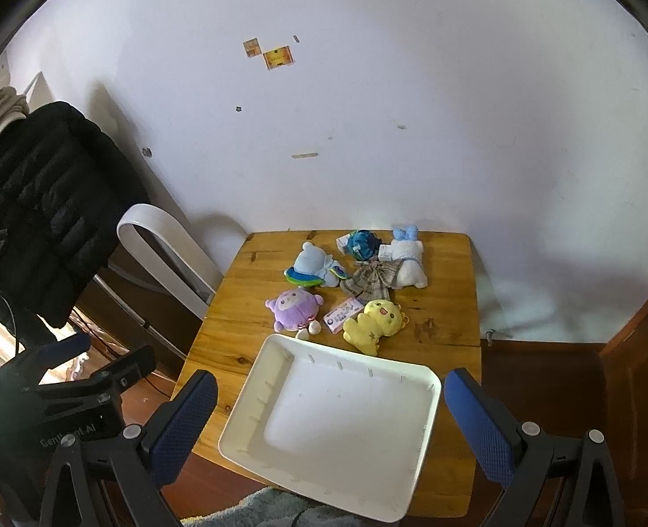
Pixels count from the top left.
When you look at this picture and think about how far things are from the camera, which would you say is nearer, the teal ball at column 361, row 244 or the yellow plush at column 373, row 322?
The yellow plush
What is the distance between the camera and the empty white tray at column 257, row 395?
44.6cm
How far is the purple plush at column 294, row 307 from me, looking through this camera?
56.1cm
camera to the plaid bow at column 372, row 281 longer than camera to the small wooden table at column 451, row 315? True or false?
True
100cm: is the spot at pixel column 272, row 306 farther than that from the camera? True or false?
False
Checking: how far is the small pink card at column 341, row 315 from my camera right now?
55.4cm
